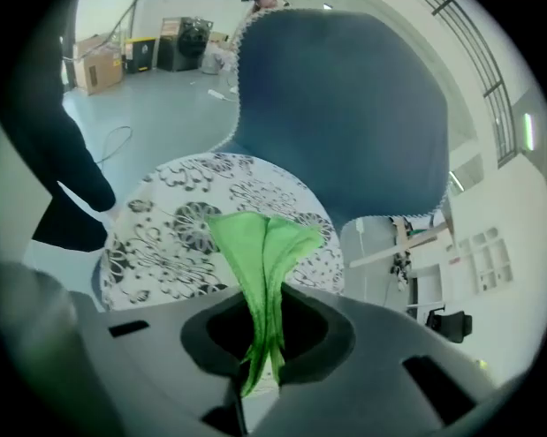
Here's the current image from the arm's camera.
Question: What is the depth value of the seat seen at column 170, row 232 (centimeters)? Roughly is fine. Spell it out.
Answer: Fourteen centimetres.

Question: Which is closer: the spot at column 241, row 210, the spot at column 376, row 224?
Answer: The spot at column 241, row 210.

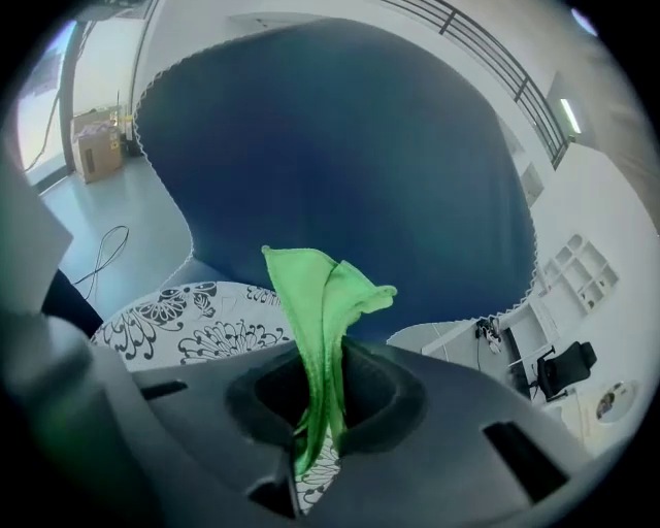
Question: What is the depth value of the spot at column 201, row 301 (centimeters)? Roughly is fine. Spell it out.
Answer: Sixteen centimetres.

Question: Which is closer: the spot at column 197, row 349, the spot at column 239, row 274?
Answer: The spot at column 197, row 349.

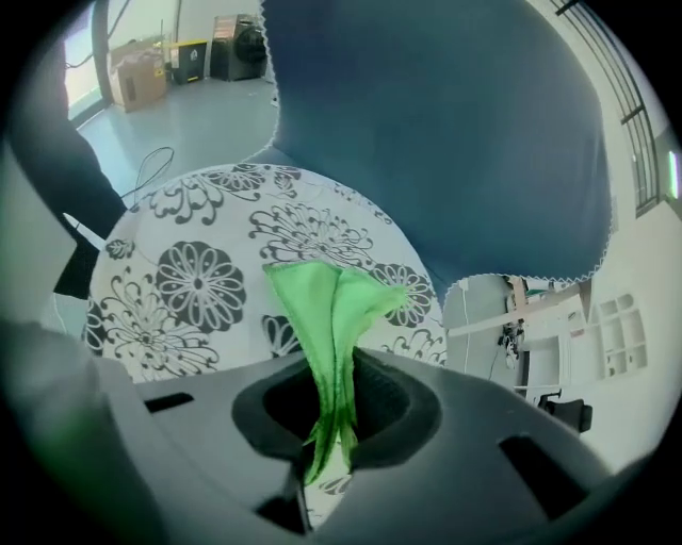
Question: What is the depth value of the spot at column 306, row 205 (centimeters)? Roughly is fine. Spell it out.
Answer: Seventeen centimetres.

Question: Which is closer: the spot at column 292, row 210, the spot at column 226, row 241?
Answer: The spot at column 226, row 241.

